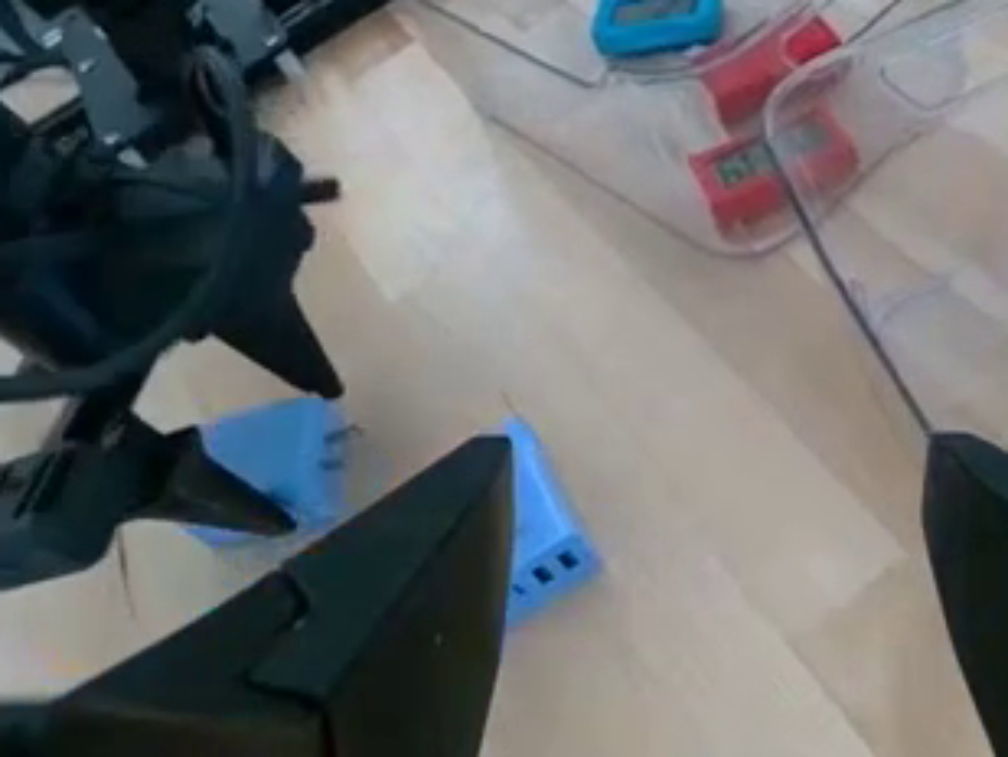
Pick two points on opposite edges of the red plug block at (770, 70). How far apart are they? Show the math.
True span ≈ 6.3 cm
Edges: (717, 102), (835, 33)
Span in pixels = √((835 - 717)² + (102 - 33)²) = 137 px
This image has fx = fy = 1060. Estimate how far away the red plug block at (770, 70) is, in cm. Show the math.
Depth = focal length · true span / span in pixels = 1060 · 6.3 / 137 = 48.7 cm
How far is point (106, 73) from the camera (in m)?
0.657
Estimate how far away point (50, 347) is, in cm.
32.6
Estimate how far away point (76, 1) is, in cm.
56.8
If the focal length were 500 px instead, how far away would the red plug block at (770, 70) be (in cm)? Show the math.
Depth = focal length · true span / span in pixels = 500 · 6.3 / 137 = 23.0 cm
